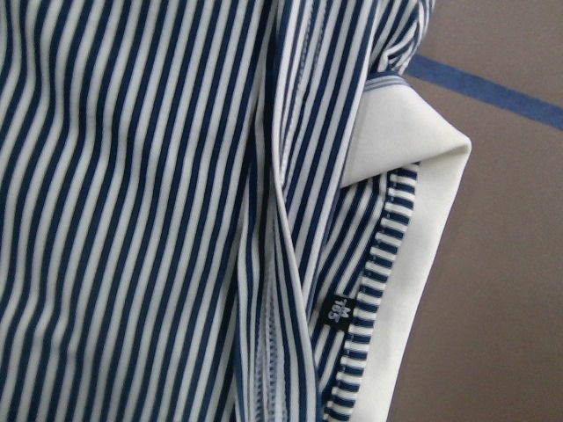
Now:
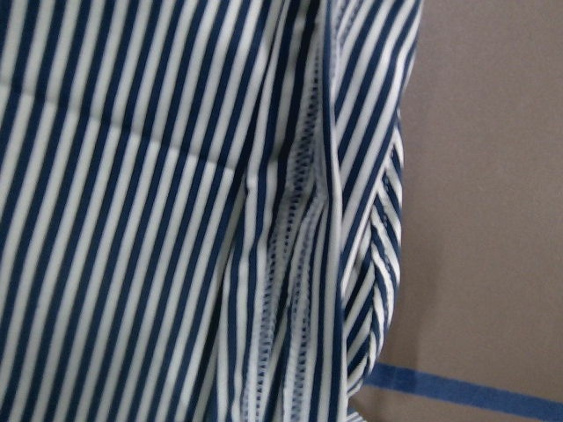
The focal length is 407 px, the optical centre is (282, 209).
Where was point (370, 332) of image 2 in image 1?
[419, 4]
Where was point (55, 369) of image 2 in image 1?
[157, 15]
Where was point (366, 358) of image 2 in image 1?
[416, 25]
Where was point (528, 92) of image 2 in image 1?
out of view
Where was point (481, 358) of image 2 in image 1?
[514, 63]
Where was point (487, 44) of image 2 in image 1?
out of view
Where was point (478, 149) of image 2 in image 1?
out of view
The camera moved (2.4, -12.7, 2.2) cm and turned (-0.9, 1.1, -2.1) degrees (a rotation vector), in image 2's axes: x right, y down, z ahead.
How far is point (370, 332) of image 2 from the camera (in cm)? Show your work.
Match in image 1: (419, 4)
Lens distortion: small
Without the rotation = (419, 4) rotated by (0.9, -1.1, 2.1) degrees = (419, 2)
Parallax in y = 2 - 332 = -330 px
Pixels from centre = 2 - 209 = -207 px
Depth = (focal length × move down - pixels from centre × move ahead) / parallax = (407 × (-12.7) - (-207) × 2.2) / (-330) = (-5168.9 - (-455.4)) / (-330) = -4713.5 / (-330) = 14.3 cm
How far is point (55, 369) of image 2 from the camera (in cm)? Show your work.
Match in image 1: (157, 15)
Lens distortion: small
Without the rotation = (157, 15) rotated by (0.9, -1.1, 2.1) degrees = (155, 1)
Parallax in y = 1 - 369 = -368 px
Pixels from centre = 1 - 209 = -208 px
Depth = (focal length × move down - pixels from centre × move ahead) / parallax = (407 × (-12.7) - (-208) × 2.2) / (-368) = (-5168.9 - (-457.6)) / (-368) = -4711.3 / (-368) = 12.8 cm
